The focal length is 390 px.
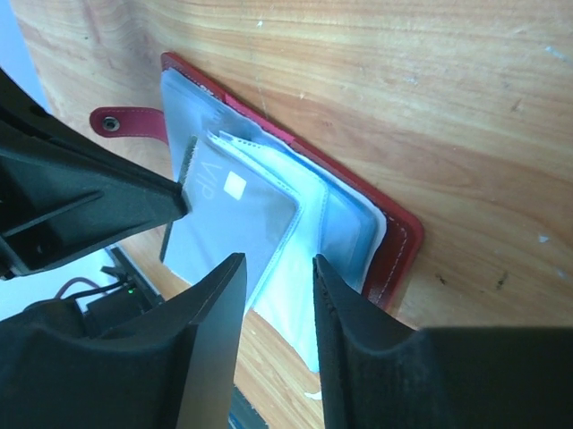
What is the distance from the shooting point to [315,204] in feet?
0.451

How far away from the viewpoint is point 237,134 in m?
0.160

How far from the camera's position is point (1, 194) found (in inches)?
6.84

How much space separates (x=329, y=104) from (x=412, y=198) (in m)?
0.040

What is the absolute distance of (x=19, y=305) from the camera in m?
0.662

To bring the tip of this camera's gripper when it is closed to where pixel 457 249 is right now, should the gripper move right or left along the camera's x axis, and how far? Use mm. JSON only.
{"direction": "right", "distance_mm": 52}

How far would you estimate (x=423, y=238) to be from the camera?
0.115 m

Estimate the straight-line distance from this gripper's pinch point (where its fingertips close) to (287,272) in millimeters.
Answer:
19

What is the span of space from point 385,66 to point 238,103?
0.247ft

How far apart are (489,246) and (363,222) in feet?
0.123

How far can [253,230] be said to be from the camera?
0.167 metres

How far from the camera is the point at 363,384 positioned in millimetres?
51

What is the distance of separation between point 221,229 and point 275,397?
0.507 feet

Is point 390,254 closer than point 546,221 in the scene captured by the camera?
No

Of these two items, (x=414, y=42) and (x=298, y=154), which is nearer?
(x=414, y=42)

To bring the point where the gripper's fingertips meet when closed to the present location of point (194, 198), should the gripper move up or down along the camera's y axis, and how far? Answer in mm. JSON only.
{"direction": "up", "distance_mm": 26}

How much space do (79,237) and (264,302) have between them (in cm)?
9.6

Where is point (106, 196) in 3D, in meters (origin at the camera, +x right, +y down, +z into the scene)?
(-0.081, -0.008, 0.174)

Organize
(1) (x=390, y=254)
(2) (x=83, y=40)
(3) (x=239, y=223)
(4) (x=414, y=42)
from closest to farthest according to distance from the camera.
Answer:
(4) (x=414, y=42) < (1) (x=390, y=254) < (3) (x=239, y=223) < (2) (x=83, y=40)

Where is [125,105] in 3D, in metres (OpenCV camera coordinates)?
(-0.117, -0.080, 0.282)

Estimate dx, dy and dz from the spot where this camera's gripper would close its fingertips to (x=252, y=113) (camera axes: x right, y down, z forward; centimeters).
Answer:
(-1.0, -5.9, 0.7)

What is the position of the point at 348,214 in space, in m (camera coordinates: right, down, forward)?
(0.021, 0.000, 0.127)

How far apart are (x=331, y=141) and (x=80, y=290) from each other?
51.6 cm

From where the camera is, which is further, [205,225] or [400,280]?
[205,225]

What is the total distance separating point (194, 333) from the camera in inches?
2.95

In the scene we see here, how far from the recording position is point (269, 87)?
0.473 feet

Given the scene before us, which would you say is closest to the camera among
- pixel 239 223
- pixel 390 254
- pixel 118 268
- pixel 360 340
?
pixel 360 340
